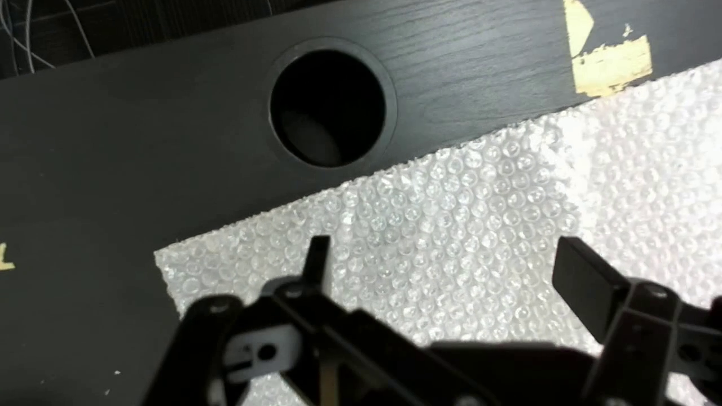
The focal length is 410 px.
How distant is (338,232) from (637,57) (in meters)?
0.225

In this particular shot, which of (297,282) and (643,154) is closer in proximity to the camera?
(297,282)

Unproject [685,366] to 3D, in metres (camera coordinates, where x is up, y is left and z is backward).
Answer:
(-0.045, -0.089, -0.114)

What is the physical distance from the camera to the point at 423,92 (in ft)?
0.879

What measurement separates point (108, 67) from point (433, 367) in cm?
28.3

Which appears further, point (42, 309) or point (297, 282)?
point (42, 309)

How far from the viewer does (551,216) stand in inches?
10.92

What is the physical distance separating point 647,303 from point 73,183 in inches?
12.62

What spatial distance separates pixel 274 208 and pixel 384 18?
143 mm

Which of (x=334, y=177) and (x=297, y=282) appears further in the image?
(x=334, y=177)

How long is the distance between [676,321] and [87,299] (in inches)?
13.11

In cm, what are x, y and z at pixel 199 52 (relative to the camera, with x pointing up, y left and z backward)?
(9.7, 10.5, -26.3)

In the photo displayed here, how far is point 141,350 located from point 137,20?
3.314 feet

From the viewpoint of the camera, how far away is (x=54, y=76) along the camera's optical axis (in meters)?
0.266

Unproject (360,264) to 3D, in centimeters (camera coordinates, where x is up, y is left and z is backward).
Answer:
(-4.2, 0.3, -28.3)

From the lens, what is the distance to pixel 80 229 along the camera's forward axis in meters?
0.283

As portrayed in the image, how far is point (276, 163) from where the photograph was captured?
0.276 m

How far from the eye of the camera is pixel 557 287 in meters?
0.157

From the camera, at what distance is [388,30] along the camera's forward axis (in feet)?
0.859

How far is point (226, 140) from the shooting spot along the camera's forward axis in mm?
273

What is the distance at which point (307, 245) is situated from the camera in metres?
0.281
